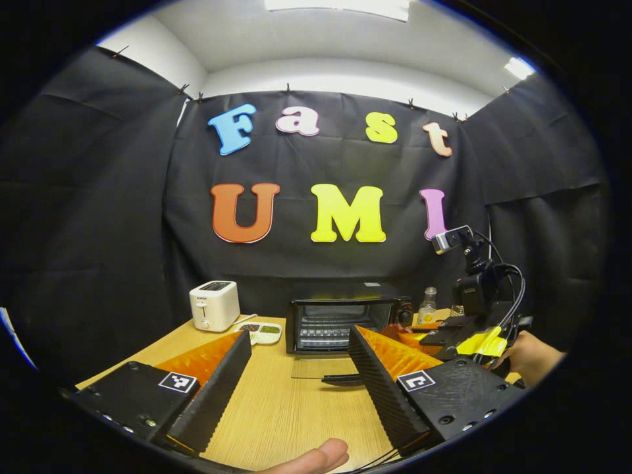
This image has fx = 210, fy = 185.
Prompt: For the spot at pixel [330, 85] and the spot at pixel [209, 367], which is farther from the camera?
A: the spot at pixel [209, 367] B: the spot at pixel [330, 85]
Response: B: the spot at pixel [330, 85]

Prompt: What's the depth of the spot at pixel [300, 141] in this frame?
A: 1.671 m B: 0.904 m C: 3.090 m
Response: B: 0.904 m

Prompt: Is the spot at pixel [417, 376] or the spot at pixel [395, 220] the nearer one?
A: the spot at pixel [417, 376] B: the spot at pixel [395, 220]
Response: A: the spot at pixel [417, 376]

